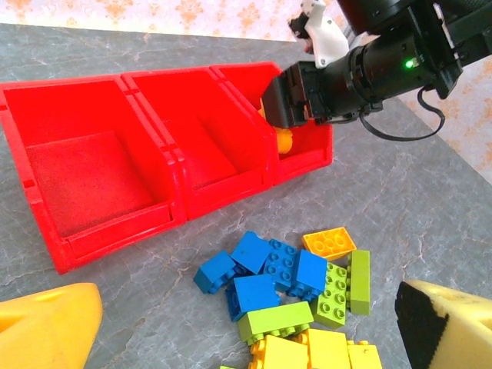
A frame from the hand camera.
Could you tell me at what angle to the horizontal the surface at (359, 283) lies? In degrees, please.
30°
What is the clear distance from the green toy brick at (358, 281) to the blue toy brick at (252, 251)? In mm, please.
92 millimetres
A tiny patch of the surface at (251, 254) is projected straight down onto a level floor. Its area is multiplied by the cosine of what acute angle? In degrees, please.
1°
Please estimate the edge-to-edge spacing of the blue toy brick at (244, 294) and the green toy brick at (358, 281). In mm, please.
84 millimetres
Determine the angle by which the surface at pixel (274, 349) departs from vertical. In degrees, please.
88°
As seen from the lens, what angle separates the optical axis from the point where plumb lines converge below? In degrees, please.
43°
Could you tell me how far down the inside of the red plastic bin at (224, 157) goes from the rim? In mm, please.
78 millimetres
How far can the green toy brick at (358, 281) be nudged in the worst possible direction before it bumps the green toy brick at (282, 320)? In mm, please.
56 millimetres
